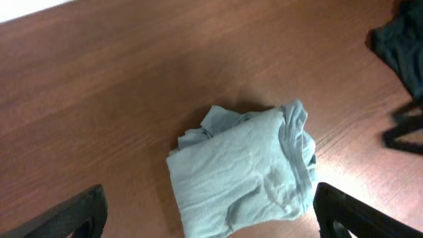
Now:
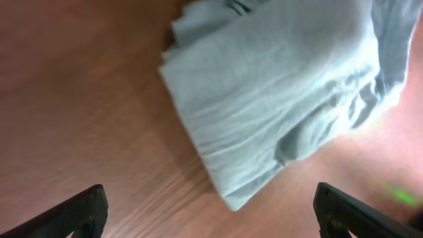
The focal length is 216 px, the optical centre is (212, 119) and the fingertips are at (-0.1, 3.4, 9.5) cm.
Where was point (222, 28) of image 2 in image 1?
[197, 143]
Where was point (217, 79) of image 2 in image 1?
[189, 167]
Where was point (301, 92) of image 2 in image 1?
[237, 180]
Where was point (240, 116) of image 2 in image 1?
[198, 188]
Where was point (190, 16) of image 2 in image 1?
[186, 136]
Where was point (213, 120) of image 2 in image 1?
[185, 188]
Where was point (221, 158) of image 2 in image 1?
[188, 213]
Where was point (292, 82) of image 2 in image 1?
[228, 174]
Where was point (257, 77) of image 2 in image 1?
[207, 168]
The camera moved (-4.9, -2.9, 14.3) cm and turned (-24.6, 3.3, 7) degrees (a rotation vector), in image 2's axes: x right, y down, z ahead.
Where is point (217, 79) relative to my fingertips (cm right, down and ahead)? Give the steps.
Match in image 1: (189, 167)
Lens distortion: small
Without the rotation = (189, 167) rotated by (24.6, -3.3, -7) degrees = (177, 76)
Disparity in x = 177 − 217 = -40 px
Pixels from centre = 177 − 212 = -35 px
Depth = (focal length × move right − pixels from centre × move ahead) / disparity = (216 × (-4.9) − (-35) × 14.3) / (-40) = (-1058.4 − (-500.5)) / (-40) = -557.9 / (-40) = 13.9 cm
Right of the camera = (x − centre x) × depth / focal length = (217 − 212) × 13.9 / 216 = 0.3 cm
Down from the camera = (y − centre y) × depth / focal length = (79 − 119) × 13.9 / 216 = -2.6 cm
From the fingertips = (right, down, depth) − fingertips = (0.3, -2.6, 13.9) − (-0.1, 3.4, 9.5) = (0.4, -6.0, 4.4) cm
Between the fingers? no
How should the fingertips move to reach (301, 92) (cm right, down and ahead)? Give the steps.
Match in image 1: (237, 180)
Lens distortion: small
Without the rotation = (237, 180) rotated by (24.6, -3.3, -7) degrees = (225, 83)
Disparity in x = 225 − 301 = -76 px
Pixels from centre = 225 − 212 = 13 px
Depth = (focal length × move right − pixels from centre × move ahead) / disparity = (216 × (-4.9) − 13 × 14.3) / (-76) = (-1058.4 − 185.9) / (-76) = -1244.3 / (-76) = 16.4 cm
Right of the camera ≈ 6.9 cm
Down from the camera ≈ -2.1 cm
From the fingertips = (right, down, depth) − fingertips = (6.9, -2.1, 16.4) − (-0.1, 3.4, 9.5) = (7.0, -5.5, 6.9) cm
Between the fingers? no
